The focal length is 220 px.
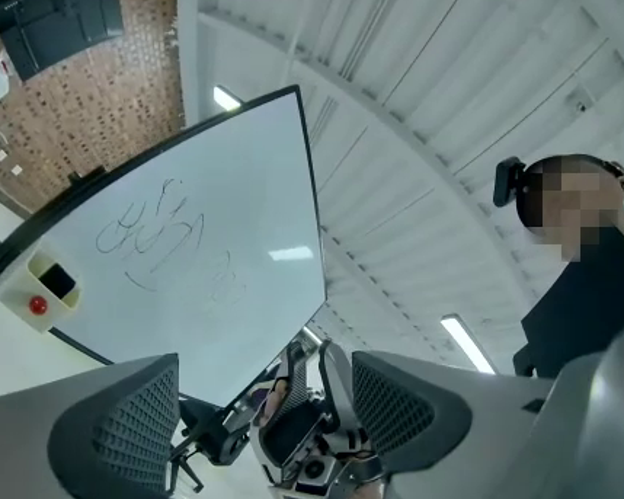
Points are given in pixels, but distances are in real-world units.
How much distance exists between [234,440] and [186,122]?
11.961ft

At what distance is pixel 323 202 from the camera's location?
272.8cm

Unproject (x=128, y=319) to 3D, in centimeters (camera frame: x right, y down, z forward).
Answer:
(-44.5, 18.1, 41.4)

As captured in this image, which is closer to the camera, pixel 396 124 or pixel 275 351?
pixel 275 351

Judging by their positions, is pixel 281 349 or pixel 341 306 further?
pixel 341 306

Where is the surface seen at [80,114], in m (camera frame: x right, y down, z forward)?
(-2.163, -1.342, 1.174)

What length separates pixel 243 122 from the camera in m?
0.48

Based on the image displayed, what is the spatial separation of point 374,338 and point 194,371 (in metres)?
3.93

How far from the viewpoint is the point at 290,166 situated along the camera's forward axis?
68.6 cm

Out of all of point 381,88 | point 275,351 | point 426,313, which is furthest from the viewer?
point 426,313

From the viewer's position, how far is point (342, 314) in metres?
4.29

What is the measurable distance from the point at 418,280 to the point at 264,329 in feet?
7.07

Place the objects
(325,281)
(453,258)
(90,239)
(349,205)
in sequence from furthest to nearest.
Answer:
(349,205)
(453,258)
(325,281)
(90,239)

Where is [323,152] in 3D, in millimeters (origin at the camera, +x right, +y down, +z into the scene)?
(143, -1016, 2200)

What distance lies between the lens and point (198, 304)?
0.59 meters

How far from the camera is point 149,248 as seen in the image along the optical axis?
1.333ft

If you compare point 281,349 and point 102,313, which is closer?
point 102,313

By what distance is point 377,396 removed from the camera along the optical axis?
0.07 m

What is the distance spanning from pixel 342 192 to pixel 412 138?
1.02m

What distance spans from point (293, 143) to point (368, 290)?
2.73 meters

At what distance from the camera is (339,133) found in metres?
1.94

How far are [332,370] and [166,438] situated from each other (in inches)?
6.03

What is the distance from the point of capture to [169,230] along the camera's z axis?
0.43 m
